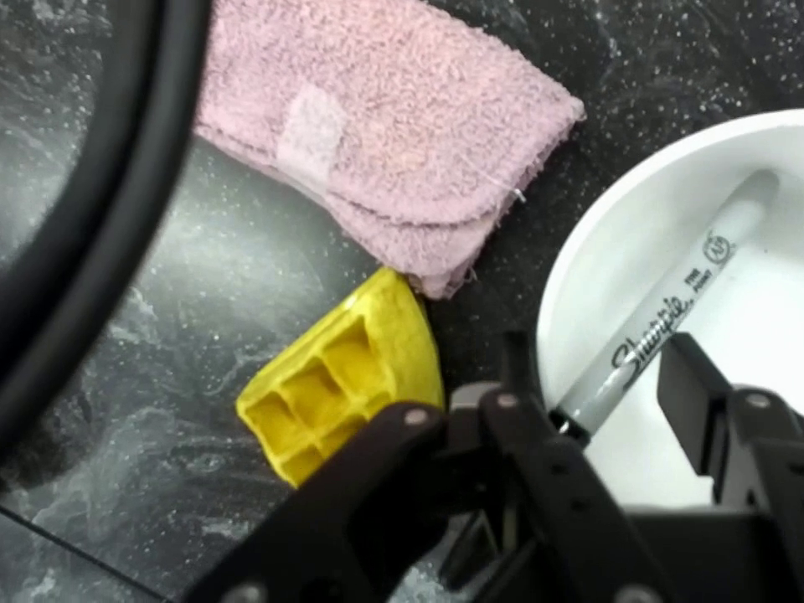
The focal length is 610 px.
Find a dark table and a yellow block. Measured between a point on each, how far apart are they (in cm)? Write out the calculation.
Dark table: at (669, 66), depth ~ 18.1 cm
Yellow block: at (342, 381), depth ~ 19.8 cm
Difference in the image plane ~ 13.8 cm
Depth difference = 19.8 - 18.1 = 1.7 cm
Straight-line distance = sqrt(difference in the image plane**2 + depth difference**2) = sqrt(13.8**2 + 1.7**2) = 13.9 cm
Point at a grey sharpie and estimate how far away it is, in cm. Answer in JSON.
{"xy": [654, 326], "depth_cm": 15.9}
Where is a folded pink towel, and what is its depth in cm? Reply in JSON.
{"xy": [391, 118], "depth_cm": 18.7}
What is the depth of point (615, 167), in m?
0.19
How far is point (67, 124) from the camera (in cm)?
25.5
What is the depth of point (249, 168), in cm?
23.3
